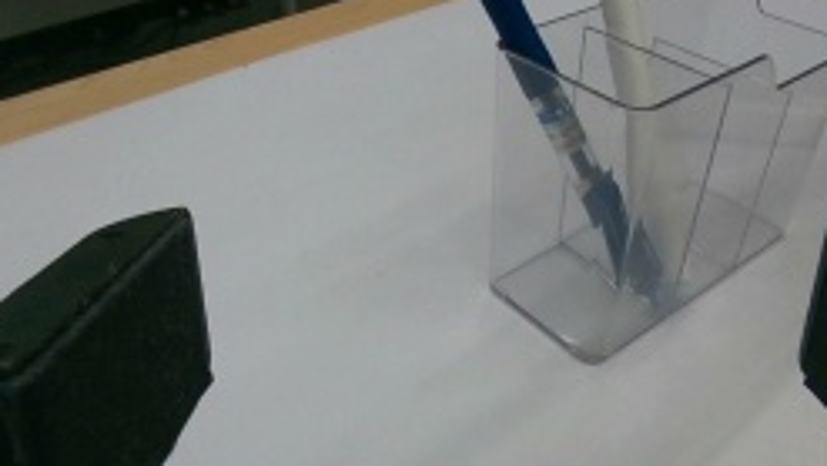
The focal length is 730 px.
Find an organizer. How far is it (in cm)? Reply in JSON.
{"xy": [704, 149], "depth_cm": 22.7}
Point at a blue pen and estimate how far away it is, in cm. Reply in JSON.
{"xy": [634, 259], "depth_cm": 23.7}
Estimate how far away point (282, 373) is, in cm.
26.4
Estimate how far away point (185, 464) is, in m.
0.235
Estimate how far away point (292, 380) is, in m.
0.262
